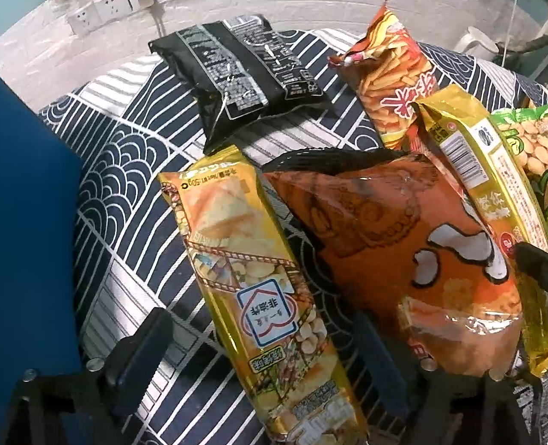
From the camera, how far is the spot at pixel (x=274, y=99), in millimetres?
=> 130 mm
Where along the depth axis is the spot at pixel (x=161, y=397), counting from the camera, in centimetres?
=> 10.5 cm
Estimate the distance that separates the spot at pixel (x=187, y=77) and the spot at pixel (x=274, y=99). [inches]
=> 2.1 in
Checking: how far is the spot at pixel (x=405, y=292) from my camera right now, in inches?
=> 3.3 in
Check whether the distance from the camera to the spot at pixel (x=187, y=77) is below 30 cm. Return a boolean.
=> true
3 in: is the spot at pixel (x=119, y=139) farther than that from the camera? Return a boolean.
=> true
